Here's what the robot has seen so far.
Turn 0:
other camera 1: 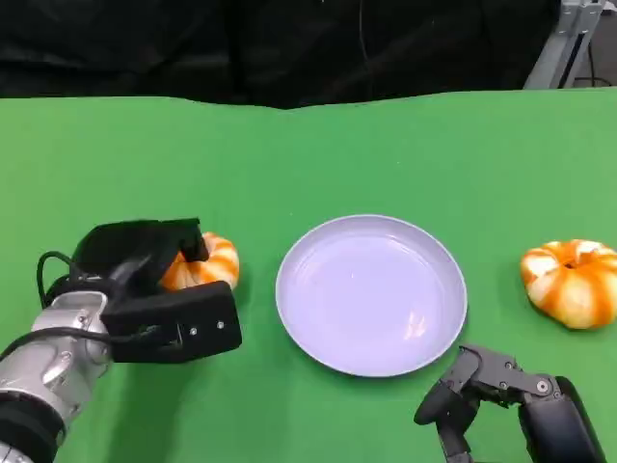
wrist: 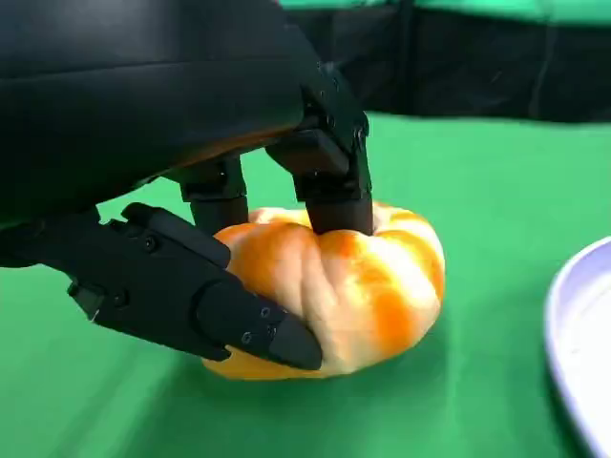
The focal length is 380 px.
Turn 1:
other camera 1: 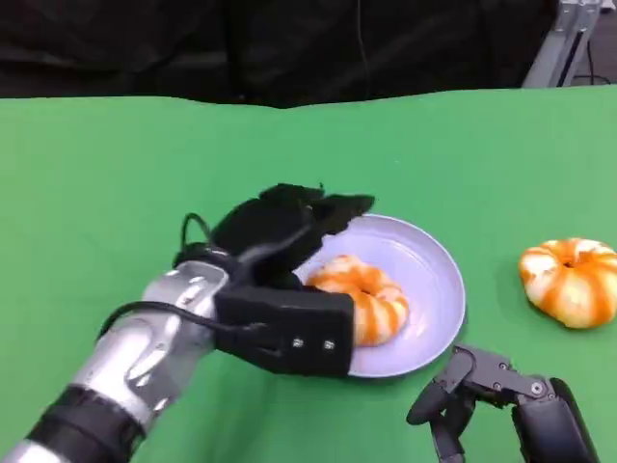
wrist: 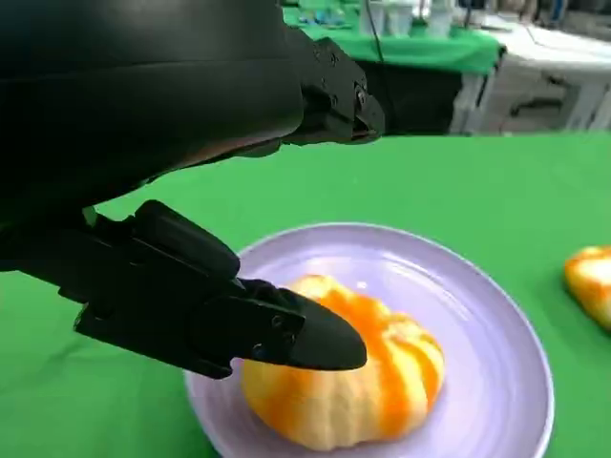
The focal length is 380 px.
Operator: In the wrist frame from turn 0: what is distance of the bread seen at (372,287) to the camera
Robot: I'd estimate 130 mm.
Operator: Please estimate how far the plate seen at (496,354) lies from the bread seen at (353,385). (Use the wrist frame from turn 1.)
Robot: Roughly 106 mm.
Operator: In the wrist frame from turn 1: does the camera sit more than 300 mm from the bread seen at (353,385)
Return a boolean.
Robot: False
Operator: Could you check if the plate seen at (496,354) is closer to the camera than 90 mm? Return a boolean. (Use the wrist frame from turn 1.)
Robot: False
